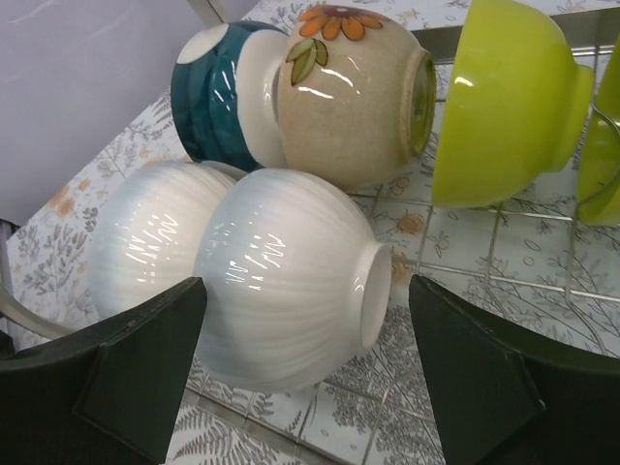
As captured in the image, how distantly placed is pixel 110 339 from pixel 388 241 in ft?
0.766

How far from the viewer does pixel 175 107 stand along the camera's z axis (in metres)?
0.246

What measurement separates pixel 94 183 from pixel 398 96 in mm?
445

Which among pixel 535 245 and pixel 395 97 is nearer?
pixel 395 97

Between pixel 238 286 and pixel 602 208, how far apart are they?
0.573 feet

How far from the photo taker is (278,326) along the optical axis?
15.2 cm

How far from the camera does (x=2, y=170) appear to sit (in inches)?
20.08

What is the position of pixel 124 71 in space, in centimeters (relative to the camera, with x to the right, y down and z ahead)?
(-25.5, -22.7, 51.8)

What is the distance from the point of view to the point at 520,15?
0.167 m

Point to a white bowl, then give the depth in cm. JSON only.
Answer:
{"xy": [281, 262], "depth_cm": 15.2}

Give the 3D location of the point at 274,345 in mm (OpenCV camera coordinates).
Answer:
(-15, 44, 155)

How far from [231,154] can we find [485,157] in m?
0.151

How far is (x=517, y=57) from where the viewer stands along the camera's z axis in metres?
0.161

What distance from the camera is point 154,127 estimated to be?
49.3cm

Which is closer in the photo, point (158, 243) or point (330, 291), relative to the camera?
point (330, 291)

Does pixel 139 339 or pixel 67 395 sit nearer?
pixel 67 395

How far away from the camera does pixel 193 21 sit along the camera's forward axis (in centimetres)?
52.7

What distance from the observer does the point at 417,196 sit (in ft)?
0.981
